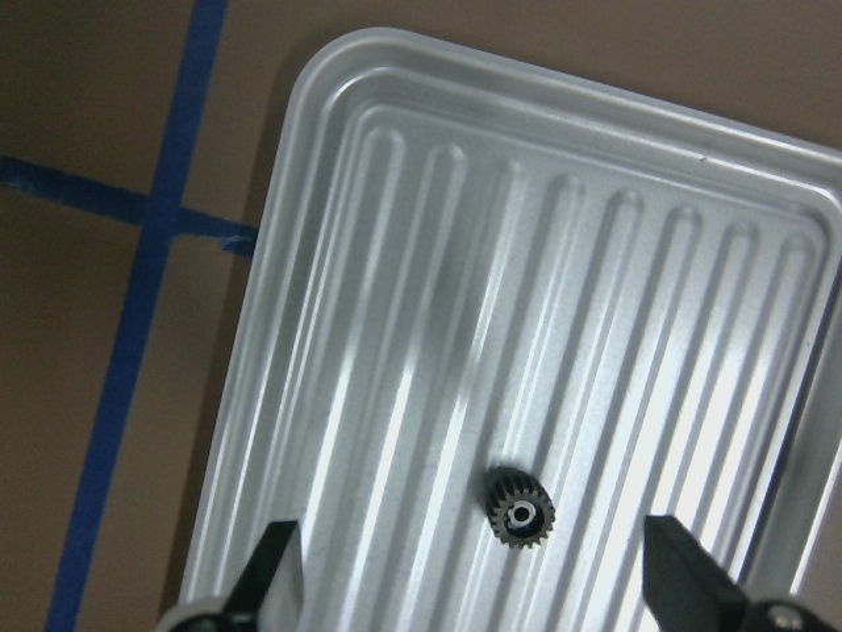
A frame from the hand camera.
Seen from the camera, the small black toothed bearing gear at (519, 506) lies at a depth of 8 in.
